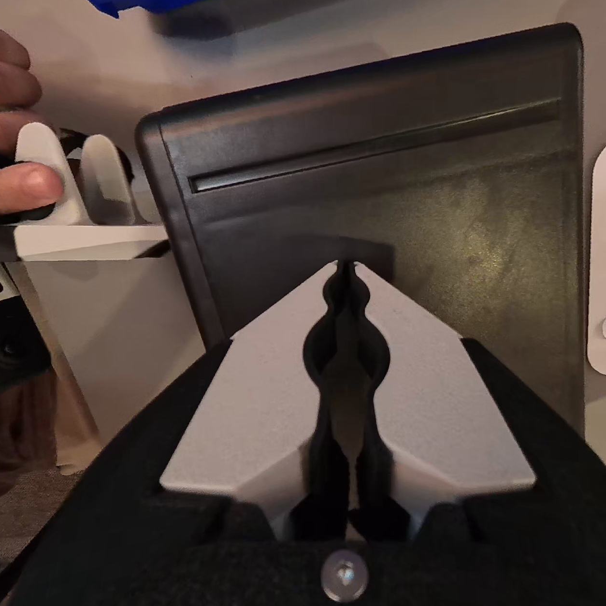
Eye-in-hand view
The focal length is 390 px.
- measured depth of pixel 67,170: 19 centimetres
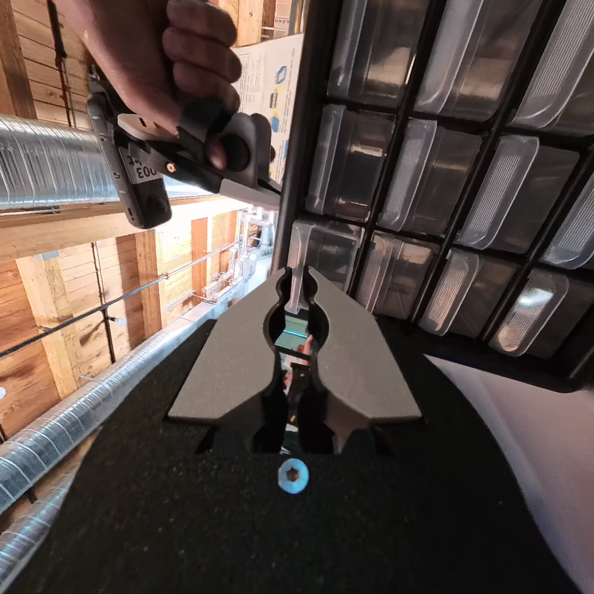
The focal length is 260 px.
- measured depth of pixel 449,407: 7 centimetres
